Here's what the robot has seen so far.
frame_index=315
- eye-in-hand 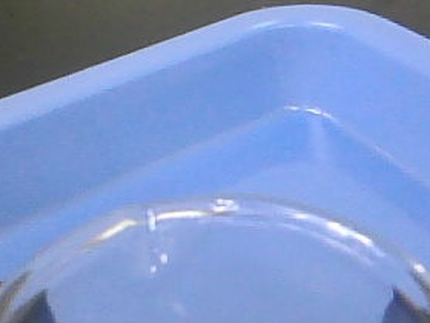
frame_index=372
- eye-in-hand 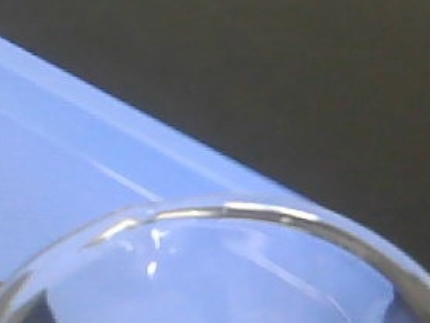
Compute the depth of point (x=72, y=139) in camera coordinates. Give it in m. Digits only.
0.396
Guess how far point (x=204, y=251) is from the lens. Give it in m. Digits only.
0.117
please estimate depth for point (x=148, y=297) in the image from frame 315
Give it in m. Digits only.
0.120
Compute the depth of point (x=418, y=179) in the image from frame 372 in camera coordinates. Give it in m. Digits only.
0.407
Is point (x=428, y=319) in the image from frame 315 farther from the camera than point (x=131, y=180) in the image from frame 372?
nope
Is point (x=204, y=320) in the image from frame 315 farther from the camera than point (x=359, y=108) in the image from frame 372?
nope
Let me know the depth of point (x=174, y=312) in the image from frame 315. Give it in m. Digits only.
0.121
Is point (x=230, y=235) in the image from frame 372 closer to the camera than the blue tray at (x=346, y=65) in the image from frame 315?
yep
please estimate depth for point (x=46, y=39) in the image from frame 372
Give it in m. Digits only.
0.449
